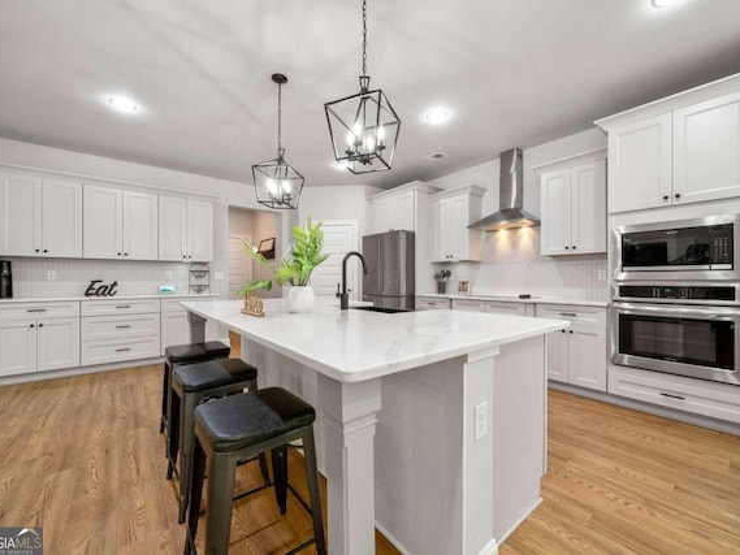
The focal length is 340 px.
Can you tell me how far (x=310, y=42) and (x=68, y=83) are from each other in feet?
7.04

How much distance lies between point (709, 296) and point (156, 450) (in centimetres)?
403

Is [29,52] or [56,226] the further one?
[56,226]

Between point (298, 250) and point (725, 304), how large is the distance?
301 centimetres

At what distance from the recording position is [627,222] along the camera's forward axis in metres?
2.86

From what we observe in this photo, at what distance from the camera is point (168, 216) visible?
470 centimetres

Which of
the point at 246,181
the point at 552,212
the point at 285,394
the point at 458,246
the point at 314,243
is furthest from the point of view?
the point at 246,181

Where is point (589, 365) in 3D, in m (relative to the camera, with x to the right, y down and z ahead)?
(2.05, 0.82, 3.09)

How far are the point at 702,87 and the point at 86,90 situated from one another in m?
4.88

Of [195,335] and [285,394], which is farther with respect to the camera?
[195,335]

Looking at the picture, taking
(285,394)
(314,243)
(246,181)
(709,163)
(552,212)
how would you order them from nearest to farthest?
(285,394), (314,243), (709,163), (552,212), (246,181)

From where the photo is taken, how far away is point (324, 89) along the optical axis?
286cm

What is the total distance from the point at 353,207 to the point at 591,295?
3.76m

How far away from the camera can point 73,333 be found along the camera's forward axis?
3.93 meters

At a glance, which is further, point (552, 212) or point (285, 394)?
point (552, 212)

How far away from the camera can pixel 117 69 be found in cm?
261

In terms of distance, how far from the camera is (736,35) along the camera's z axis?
7.16 ft

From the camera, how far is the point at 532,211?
13.7 feet

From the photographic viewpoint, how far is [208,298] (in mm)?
4856

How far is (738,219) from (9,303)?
6.51 m

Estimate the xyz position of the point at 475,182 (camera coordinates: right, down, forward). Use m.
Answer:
(1.53, -1.37, 4.82)

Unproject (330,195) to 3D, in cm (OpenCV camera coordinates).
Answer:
(-68, -144, 590)

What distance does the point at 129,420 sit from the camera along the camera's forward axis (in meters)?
2.72
